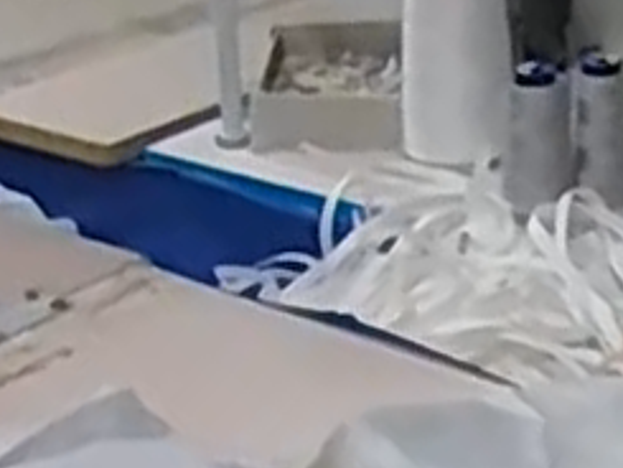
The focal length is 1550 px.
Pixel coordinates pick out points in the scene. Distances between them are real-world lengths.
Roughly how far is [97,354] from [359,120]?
16.47 inches

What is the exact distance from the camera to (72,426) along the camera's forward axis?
2.153ft

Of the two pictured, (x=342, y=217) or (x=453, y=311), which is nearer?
(x=453, y=311)

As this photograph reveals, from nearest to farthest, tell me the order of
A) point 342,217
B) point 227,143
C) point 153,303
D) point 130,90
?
point 153,303, point 342,217, point 227,143, point 130,90

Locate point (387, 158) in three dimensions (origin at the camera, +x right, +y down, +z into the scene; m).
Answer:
(0.057, -0.056, 1.165)

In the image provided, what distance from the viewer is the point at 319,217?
1130 millimetres

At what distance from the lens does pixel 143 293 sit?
91.2 centimetres

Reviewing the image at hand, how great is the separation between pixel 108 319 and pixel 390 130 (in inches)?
14.54

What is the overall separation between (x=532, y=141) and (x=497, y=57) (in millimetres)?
132

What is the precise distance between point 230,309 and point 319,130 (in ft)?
1.14

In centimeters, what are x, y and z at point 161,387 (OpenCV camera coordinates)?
(-7.4, 7.7, 81.6)

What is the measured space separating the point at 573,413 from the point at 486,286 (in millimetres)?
237

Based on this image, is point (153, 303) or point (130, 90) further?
point (130, 90)

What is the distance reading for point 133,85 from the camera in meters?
1.55

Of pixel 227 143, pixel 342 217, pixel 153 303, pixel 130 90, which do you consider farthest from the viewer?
pixel 130 90

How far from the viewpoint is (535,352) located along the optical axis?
0.90m

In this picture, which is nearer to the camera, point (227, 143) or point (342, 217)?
point (342, 217)

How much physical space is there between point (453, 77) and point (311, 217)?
0.479 feet

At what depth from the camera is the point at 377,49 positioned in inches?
52.22

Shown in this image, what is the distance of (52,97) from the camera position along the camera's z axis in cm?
151.5

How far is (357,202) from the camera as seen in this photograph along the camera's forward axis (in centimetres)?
111.0

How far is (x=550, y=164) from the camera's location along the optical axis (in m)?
1.02

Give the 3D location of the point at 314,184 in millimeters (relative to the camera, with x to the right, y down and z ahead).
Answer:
(2, -37, 1166)
